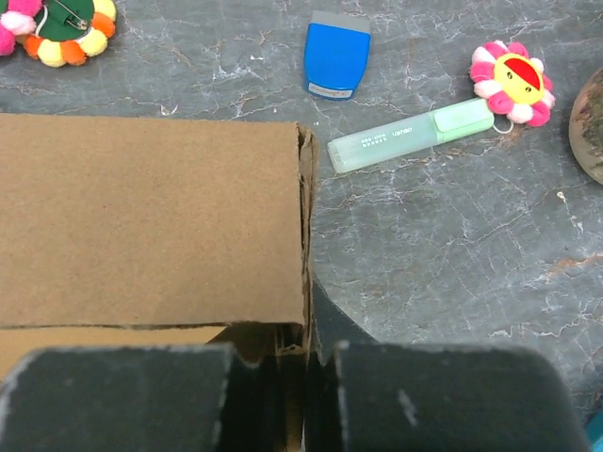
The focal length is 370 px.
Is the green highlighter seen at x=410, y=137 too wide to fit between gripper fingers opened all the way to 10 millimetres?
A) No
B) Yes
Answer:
B
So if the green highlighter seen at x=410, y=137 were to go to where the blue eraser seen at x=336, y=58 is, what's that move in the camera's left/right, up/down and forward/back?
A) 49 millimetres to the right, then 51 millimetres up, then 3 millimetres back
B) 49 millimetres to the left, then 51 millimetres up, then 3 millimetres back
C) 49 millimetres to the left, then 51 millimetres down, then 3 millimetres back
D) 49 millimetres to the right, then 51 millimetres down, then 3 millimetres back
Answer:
B
